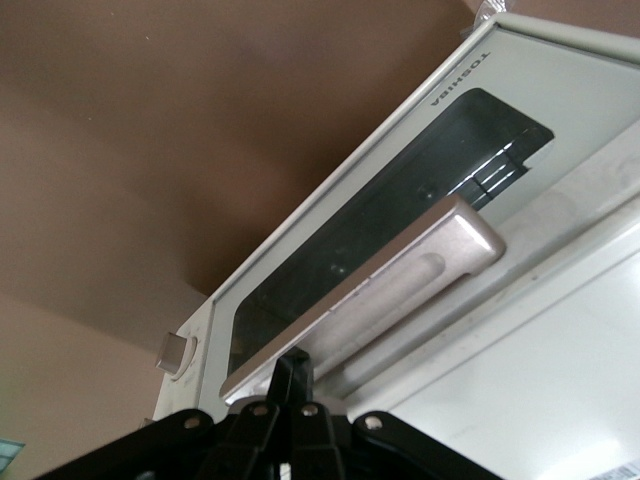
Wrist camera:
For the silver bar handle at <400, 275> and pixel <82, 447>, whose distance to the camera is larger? Pixel <82, 447>
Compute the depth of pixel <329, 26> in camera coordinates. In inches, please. Roughly 10.0 inches
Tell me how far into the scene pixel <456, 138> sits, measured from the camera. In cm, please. Roughly 21.6 centimetres
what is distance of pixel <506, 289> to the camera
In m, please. Roughly 0.127 metres
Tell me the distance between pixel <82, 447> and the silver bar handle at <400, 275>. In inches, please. Roughly 23.1 inches
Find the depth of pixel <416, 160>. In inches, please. Roughly 9.8 inches
